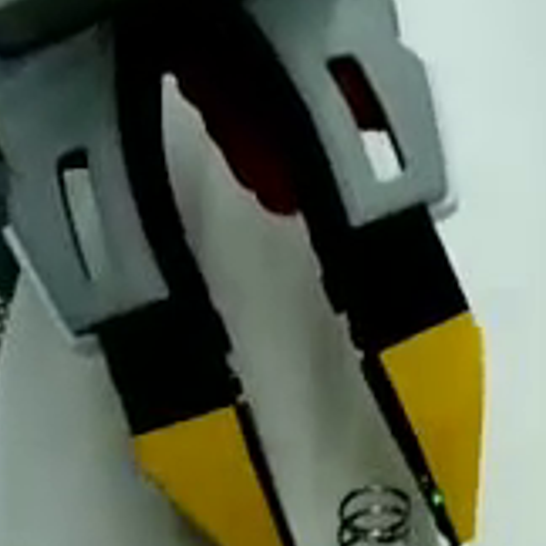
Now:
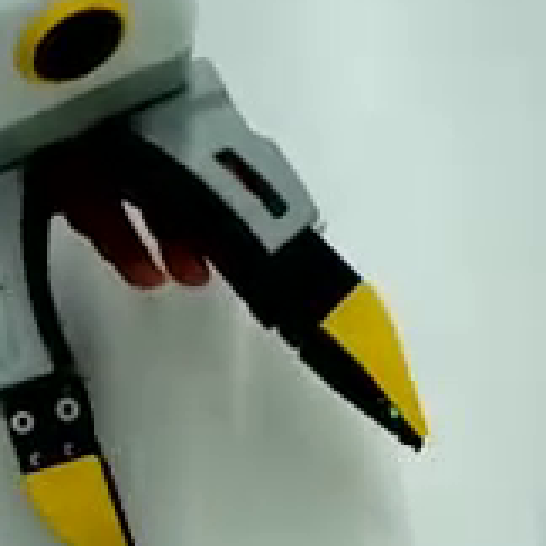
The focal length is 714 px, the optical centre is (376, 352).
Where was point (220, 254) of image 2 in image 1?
moved
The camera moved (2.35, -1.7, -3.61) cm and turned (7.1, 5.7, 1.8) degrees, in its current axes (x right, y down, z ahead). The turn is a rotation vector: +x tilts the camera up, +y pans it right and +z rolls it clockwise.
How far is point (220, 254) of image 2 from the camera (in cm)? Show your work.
In image 1: it moved, so can't triangulate
Depth: about 20.6 cm
